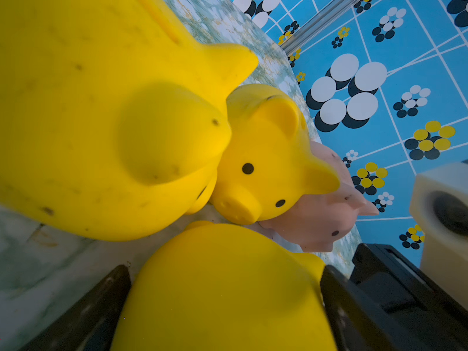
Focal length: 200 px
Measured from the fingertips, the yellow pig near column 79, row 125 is 3.3 in away.
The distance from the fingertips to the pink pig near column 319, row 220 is 5.3 in.
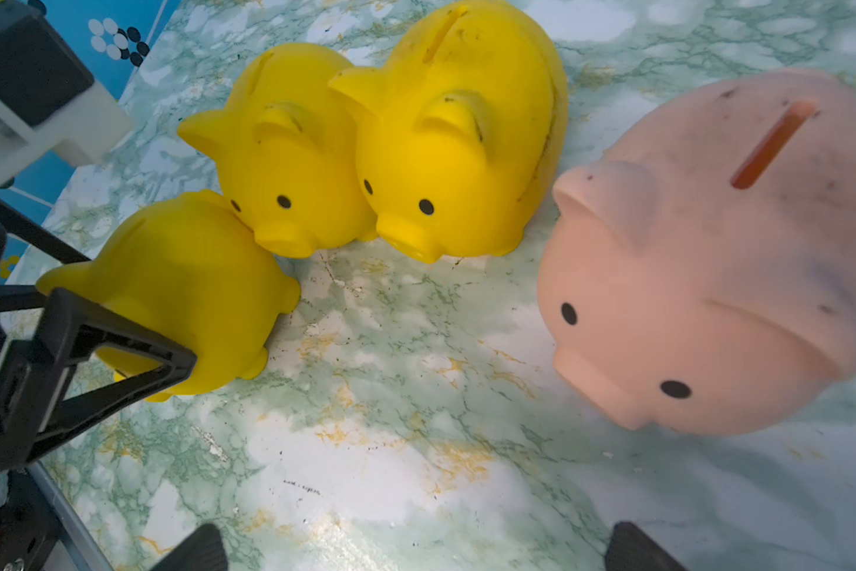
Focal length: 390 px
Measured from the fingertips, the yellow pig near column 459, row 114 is 5.4 in away.
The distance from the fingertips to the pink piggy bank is 4.4 in.
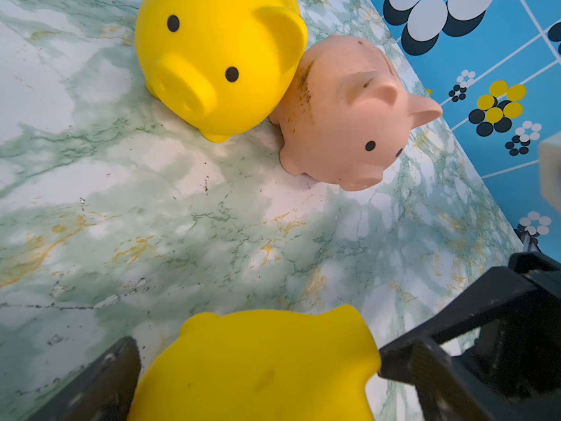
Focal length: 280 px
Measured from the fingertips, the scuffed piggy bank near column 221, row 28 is 5.5 in away.
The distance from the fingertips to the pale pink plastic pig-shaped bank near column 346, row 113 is 5.8 in.
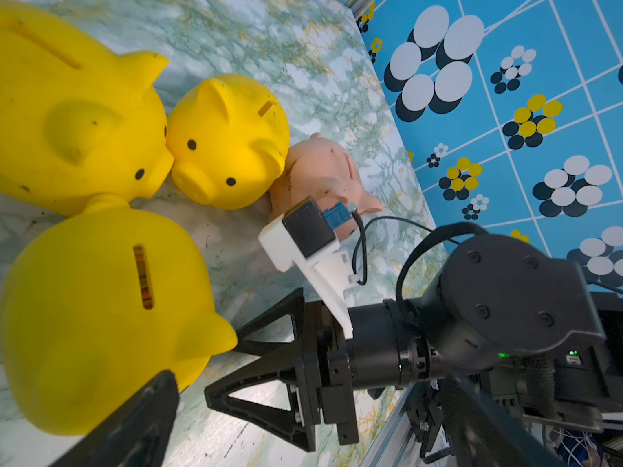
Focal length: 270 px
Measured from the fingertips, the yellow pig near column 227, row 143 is 6.5 in away.
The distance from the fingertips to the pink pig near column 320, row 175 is 7.8 in.
